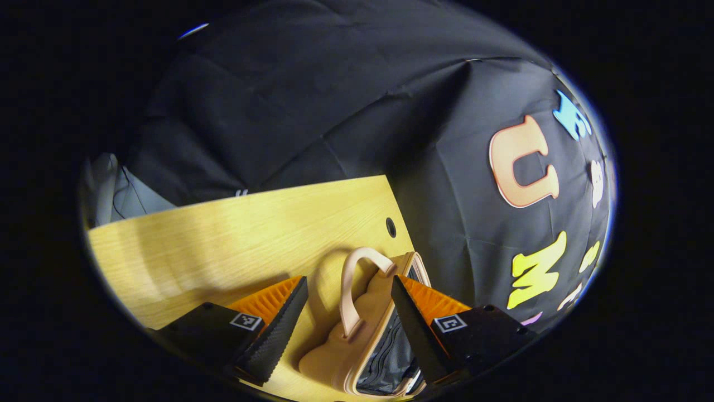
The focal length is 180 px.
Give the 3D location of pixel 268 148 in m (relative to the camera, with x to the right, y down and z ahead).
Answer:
(-0.255, -0.178, 0.445)

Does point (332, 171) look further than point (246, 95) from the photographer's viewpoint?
Yes

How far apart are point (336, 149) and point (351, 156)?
5.2 cm

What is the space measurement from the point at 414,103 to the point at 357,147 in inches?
8.67

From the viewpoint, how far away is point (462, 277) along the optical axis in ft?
1.522

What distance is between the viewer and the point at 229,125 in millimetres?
341

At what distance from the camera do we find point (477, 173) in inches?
15.02

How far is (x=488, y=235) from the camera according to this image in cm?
40.1

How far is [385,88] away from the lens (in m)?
0.349

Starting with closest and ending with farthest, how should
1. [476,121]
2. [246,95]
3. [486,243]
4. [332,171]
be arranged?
[246,95]
[476,121]
[486,243]
[332,171]

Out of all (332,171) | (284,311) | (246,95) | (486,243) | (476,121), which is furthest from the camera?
(332,171)

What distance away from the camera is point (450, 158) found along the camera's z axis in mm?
403

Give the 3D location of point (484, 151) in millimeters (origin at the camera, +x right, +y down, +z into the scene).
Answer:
(338, -154, 358)

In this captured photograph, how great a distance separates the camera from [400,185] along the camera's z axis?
49.2cm

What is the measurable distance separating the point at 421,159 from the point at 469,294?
1.830 feet

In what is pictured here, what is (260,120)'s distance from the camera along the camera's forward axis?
36.3cm

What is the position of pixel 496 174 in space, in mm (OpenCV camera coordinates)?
(375, -87, 357)

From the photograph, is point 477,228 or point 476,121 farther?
point 477,228

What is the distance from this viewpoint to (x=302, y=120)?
0.396 meters

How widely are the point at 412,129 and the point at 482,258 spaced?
0.486 meters

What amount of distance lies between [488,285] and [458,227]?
0.298 m

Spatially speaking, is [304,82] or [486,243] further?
[486,243]

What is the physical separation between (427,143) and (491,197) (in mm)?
245
